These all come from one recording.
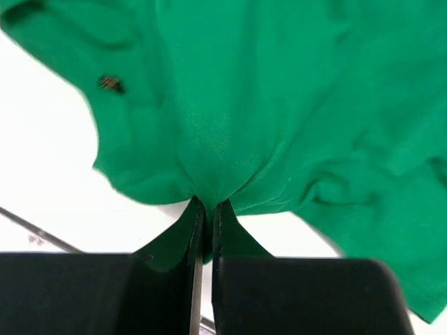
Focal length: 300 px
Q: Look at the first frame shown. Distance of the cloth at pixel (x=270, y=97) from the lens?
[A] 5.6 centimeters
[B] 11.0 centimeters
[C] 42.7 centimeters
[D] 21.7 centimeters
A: D
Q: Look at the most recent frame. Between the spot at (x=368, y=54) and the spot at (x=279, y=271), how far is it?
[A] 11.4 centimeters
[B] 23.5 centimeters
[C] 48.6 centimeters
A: B
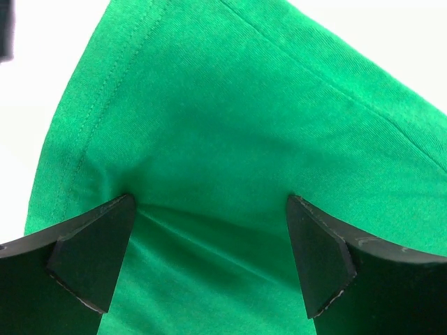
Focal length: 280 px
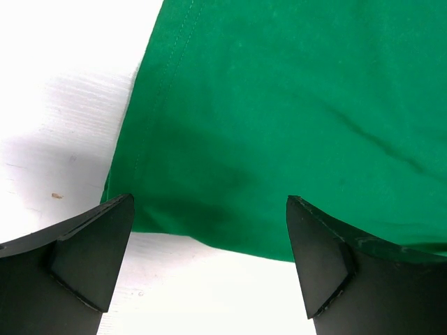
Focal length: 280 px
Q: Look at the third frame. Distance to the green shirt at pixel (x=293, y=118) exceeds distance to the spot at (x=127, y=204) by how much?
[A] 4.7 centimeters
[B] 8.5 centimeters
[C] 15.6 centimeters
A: A
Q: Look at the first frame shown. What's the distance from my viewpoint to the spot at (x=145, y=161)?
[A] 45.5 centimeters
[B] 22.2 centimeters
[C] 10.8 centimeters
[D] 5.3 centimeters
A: B
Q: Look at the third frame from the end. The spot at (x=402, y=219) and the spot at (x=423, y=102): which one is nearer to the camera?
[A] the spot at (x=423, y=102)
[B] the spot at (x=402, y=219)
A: A
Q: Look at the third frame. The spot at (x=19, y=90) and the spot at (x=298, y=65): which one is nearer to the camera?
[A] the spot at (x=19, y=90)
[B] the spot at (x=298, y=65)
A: A
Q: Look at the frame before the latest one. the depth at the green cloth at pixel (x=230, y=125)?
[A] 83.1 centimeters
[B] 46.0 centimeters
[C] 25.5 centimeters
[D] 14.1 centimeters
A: D
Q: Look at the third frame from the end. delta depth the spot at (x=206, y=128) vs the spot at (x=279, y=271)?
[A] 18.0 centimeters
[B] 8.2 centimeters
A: A
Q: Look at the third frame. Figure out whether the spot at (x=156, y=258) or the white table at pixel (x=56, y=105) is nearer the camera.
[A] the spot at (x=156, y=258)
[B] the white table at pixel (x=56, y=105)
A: B
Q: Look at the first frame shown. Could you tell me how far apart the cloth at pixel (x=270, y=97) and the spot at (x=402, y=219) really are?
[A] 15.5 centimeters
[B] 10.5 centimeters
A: A
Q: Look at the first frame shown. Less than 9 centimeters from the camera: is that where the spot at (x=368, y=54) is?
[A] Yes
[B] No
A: B
